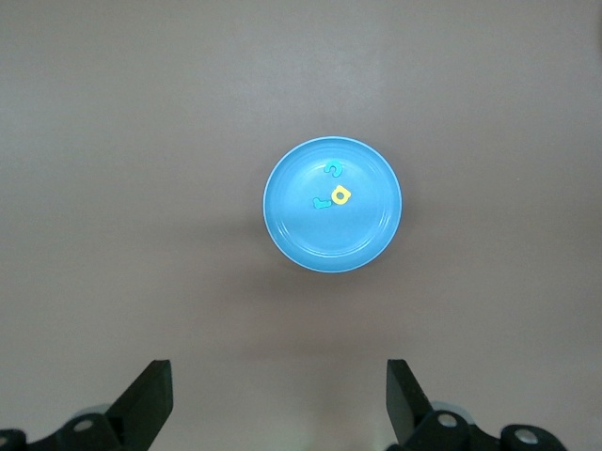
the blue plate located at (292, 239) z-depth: 0.55 m
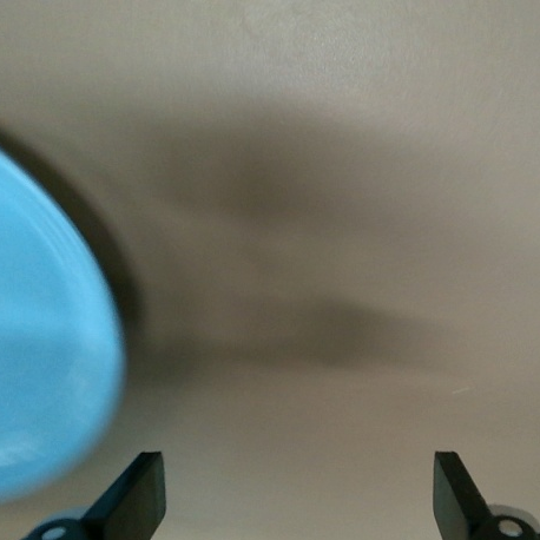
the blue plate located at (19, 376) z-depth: 0.22 m
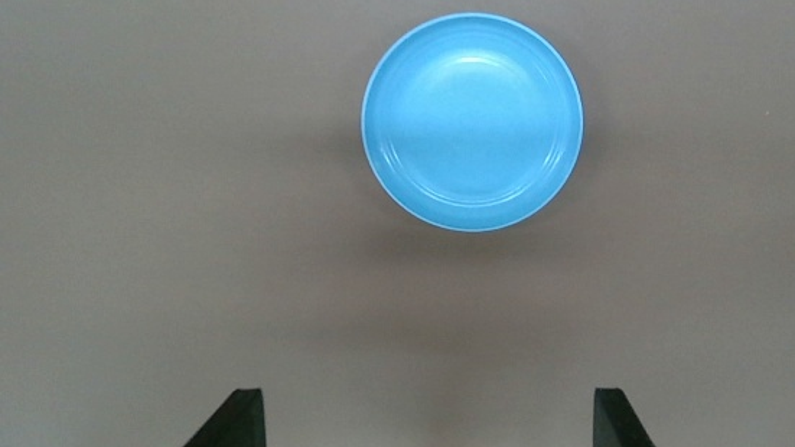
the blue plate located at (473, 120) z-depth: 0.51 m
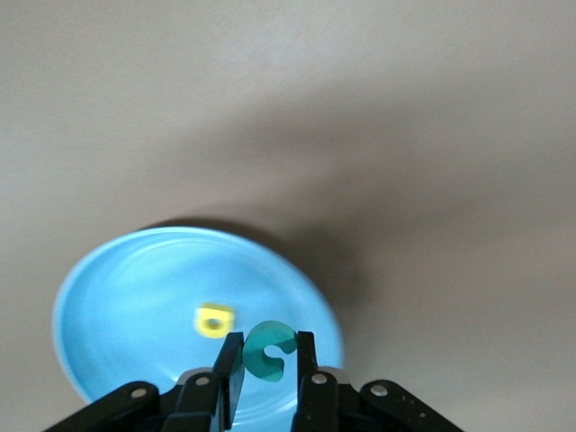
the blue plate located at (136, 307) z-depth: 0.25 m
